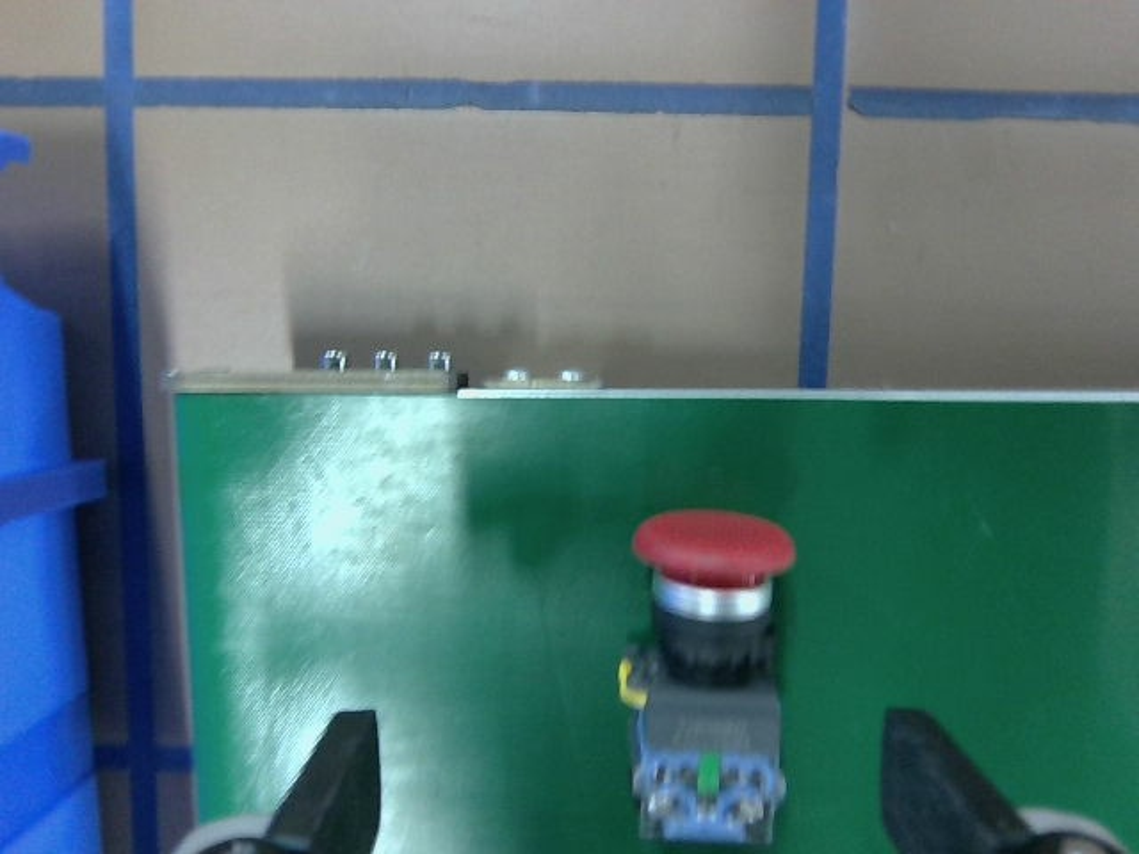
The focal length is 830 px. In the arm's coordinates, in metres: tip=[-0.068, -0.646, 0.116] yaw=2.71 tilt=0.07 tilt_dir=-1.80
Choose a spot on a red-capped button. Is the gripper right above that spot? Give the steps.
Red-capped button: at (721, 550)
Going straight down, the gripper lands at: (624, 628)
Error right in the picture: about 0.024 m
Error up in the picture: about 0.023 m
Picture right, in the arm's axes = (cos(yaw), sin(yaw)) = (cos(2.71), sin(2.71)) = (-0.908, 0.418)
Picture up, in the arm's axes = (-sin(yaw), cos(yaw)) = (-0.418, -0.908)
Move = error right * picture right + error up * picture up = 0.024 * (-0.908, 0.418) + 0.023 * (-0.418, -0.908) = (-0.031, -0.011) m
New position = tip + move = (-0.068, -0.646) + (-0.031, -0.011) = (-0.099, -0.657) m
Length of the move = sqrt((-0.031)^2 + (-0.011)^2) = 0.033 m
Lined up (within 0.02 m)? 0.033 >= 0.02, so no
